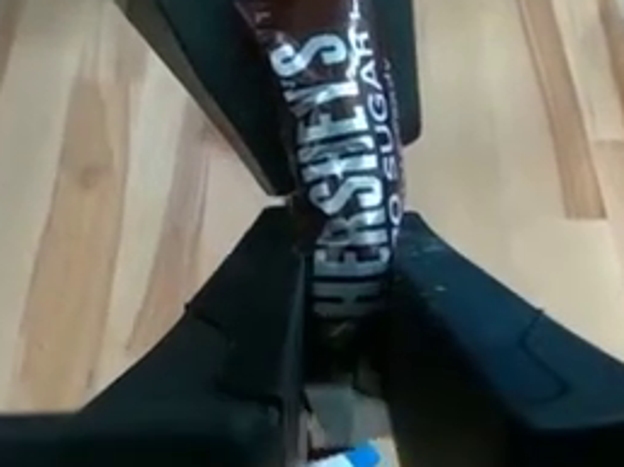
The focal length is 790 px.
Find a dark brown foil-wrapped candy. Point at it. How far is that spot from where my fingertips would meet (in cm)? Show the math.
Where the fingertips would meet: at (358, 257), depth ~ 10.9 cm
Dark brown foil-wrapped candy: at (305, 6), depth ~ 9.6 cm
Ahead = object depth - fingertip depth = 9.6 - 10.9 = -1.3 cm
Right of the fingertips ~ -0.8 cm
Down from the fingertips ~ -3.3 cm
Straight-line distance = sqrt(ahead**2 + right**2 + down**2) = sqrt((-1.3)**2 + (-0.8)**2 + (-3.3)**2) = 3.6 cm
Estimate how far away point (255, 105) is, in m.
0.103
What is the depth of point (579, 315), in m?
0.394
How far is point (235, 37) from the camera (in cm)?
10.1
